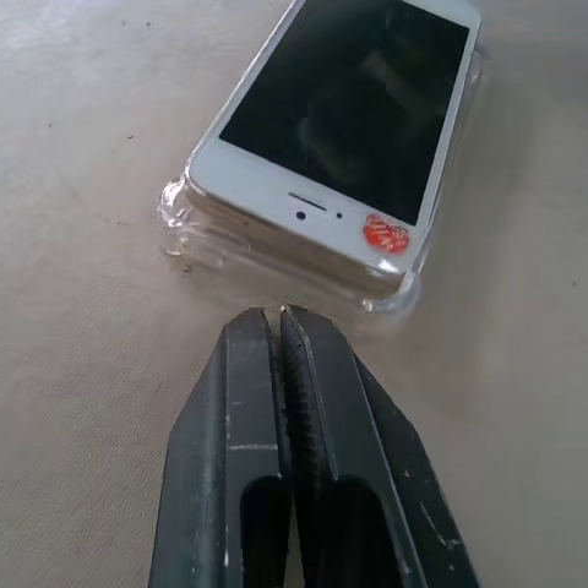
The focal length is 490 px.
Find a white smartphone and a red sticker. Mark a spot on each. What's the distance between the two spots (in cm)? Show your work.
White smartphone: pixel (309, 178), depth ≈ 10.9 cm
Red sticker: pixel (388, 238), depth ≈ 10.3 cm
Offset across the image ≈ 2.1 cm
Depth offset = 10.9 − 10.3 = 0.6 cm
Distance = √(offset across the image² + depth offset²) = √(2.1² + 0.6²) = 2.2 cm
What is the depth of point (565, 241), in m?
0.119
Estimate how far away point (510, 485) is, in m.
0.085
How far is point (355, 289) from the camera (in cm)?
10.6
